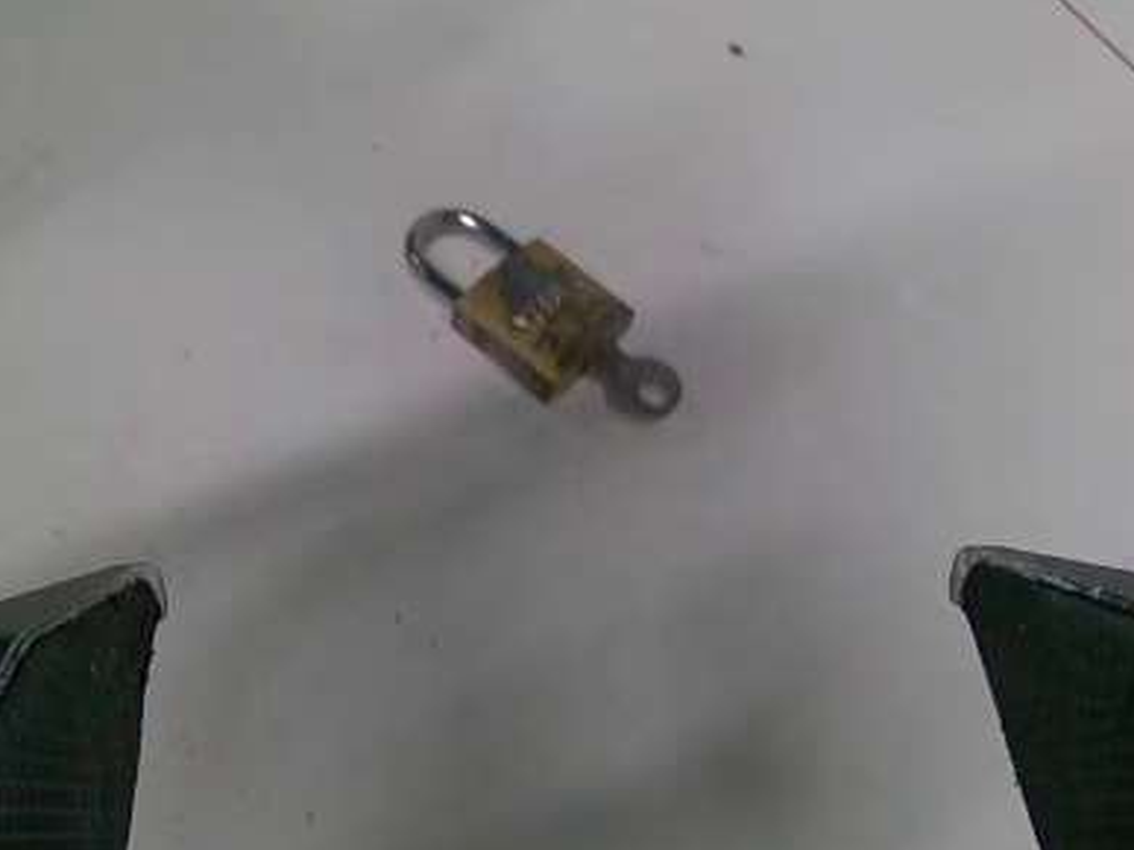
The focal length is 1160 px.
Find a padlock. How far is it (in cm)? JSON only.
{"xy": [534, 312], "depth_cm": 19.8}
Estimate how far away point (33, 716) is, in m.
0.074
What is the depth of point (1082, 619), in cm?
8.3
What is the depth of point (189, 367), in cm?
19.6
